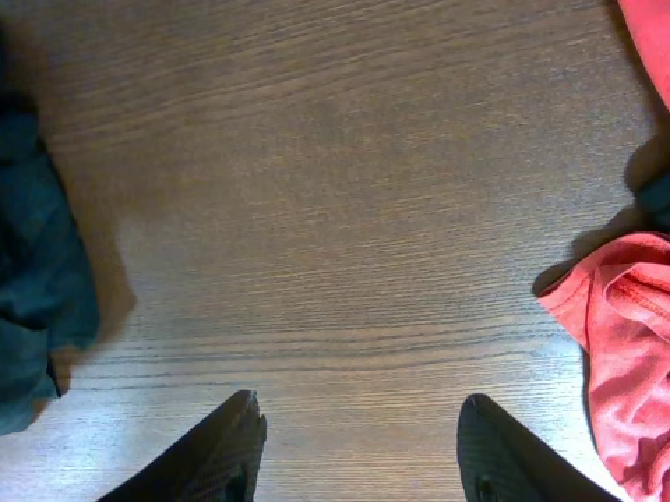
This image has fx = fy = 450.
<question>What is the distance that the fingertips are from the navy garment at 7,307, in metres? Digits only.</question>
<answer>0.310</answer>
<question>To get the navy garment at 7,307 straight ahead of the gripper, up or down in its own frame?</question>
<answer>down</answer>
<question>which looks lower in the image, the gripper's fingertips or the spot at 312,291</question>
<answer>the gripper's fingertips</answer>
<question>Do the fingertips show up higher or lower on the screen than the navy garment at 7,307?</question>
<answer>lower</answer>
